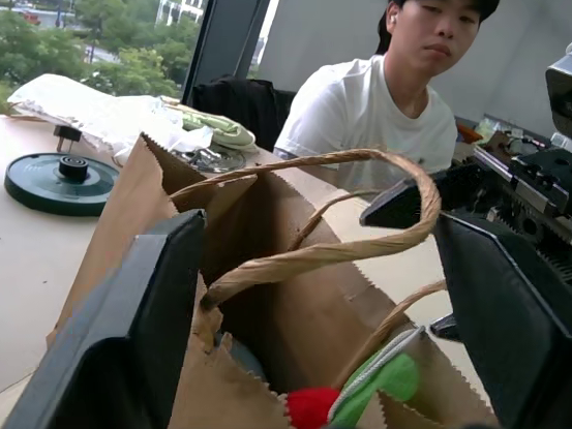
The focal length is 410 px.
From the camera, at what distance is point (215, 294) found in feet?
0.348

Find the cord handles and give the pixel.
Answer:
(318, 254)

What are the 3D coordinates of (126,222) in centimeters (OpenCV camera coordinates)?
(-7.2, 0.4, 18.4)

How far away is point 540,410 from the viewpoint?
67mm

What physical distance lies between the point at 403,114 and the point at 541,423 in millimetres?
903

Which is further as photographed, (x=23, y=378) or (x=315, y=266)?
(x=23, y=378)

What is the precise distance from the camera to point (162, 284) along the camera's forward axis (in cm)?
7.1

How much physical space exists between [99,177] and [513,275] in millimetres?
433

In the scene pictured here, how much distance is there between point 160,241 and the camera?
7.9cm

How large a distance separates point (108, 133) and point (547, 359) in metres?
0.523

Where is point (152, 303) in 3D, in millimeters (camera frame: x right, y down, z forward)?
(-21, 14, 66)

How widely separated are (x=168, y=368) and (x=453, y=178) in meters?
0.158

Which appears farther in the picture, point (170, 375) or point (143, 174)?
point (143, 174)

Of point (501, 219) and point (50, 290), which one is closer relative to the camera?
point (501, 219)

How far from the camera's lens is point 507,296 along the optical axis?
0.072m

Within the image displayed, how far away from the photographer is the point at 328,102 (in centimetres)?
85.8

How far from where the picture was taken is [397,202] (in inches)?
7.57

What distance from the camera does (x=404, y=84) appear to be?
2.855ft
